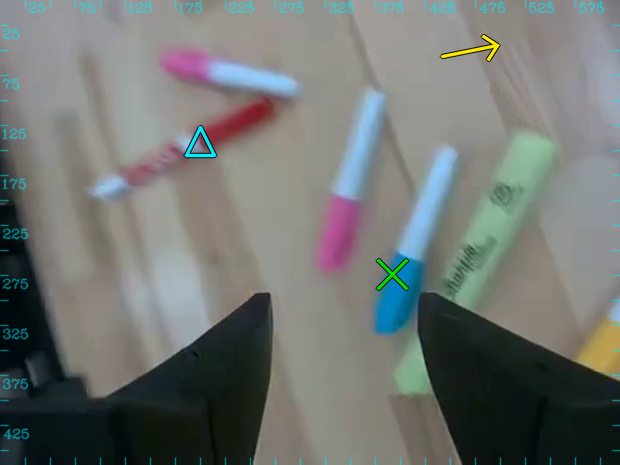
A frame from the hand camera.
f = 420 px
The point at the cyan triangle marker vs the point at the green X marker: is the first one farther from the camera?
Yes.
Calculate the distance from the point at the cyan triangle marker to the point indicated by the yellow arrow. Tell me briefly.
Approximately 5.9 inches.
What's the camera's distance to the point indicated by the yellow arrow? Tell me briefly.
6.8 inches from the camera.
